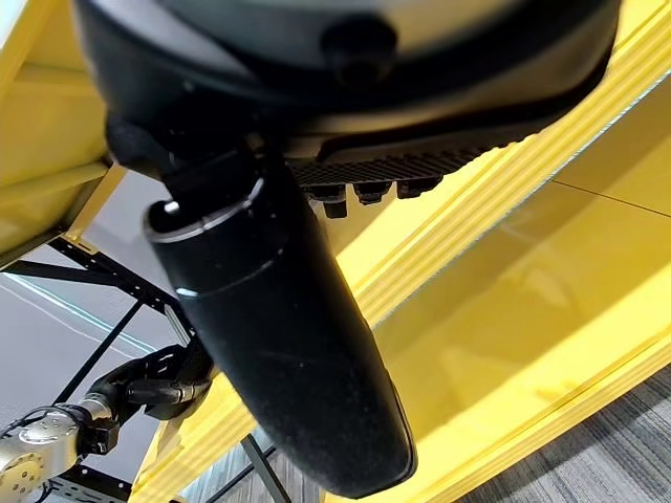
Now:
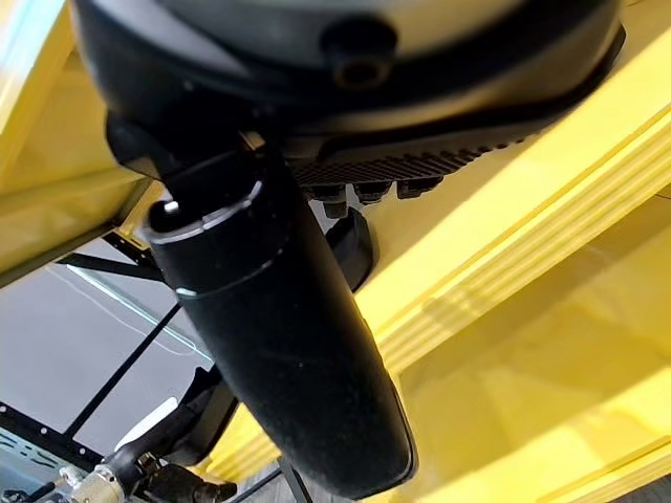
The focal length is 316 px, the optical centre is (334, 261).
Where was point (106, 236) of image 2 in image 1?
[52, 242]
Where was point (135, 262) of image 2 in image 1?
[85, 267]
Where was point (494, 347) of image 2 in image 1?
[440, 324]
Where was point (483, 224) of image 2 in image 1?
[414, 215]
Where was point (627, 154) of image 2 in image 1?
[518, 154]
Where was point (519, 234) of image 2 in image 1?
[440, 222]
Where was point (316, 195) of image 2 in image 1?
on the gripper
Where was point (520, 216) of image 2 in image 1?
[441, 207]
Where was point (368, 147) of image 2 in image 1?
on the gripper
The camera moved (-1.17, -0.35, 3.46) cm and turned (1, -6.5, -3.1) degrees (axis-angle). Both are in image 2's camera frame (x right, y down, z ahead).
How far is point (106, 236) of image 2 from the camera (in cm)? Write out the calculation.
Match in image 1: (52, 242)
Lens distortion: small
Corrected for the turn = (52, 242) rotated by (-1, 6.5, 3.1) degrees = (112, 236)
Shift in x = 112 - 106 = 6 px, too small to triangulate
Depth ~ 69.8 cm
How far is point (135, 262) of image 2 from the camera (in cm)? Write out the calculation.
Match in image 1: (85, 267)
Lens distortion: small
Corrected for the turn = (85, 267) rotated by (-1, 6.5, 3.1) degrees = (138, 260)
Shift in x = 138 - 135 = 3 px, too small to triangulate
Depth ~ 73.2 cm
